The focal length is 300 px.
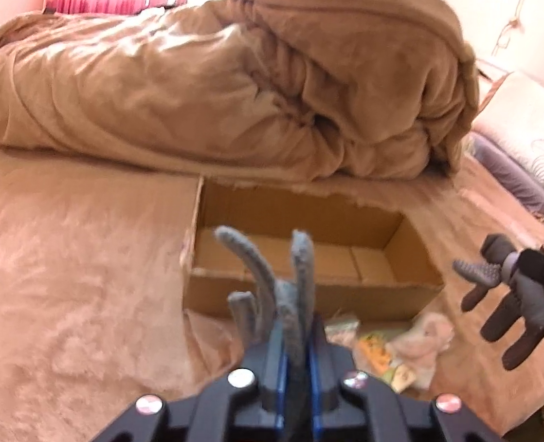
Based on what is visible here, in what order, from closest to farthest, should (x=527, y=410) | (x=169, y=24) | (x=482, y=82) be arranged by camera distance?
(x=527, y=410) → (x=169, y=24) → (x=482, y=82)

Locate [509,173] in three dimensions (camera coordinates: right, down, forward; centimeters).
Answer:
(89.8, -20.8, 87.0)

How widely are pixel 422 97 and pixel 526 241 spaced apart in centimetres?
47.1

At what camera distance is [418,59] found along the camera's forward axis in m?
0.320

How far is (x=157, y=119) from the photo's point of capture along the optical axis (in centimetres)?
38.1

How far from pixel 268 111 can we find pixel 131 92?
0.675ft

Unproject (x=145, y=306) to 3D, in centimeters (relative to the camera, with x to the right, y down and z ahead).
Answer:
(-11.6, 7.5, 24.6)

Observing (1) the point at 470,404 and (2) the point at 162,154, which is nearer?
(1) the point at 470,404

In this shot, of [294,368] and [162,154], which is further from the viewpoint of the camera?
[162,154]

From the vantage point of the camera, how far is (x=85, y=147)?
1.271 feet

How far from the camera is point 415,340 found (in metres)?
0.255

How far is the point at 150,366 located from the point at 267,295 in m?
0.166

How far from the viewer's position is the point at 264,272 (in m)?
0.108

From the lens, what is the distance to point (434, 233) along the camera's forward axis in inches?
18.66

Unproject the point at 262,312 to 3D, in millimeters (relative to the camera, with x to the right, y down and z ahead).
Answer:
(-4, 32, 101)

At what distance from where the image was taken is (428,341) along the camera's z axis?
9.86 inches

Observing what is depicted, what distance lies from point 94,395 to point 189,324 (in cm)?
10.8

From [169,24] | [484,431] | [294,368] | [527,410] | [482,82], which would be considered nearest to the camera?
[484,431]

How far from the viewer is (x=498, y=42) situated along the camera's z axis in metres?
1.227

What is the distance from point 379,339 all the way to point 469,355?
15.1cm

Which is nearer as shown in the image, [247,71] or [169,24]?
[247,71]

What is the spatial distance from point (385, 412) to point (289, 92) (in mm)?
471

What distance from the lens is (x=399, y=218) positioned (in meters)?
0.354
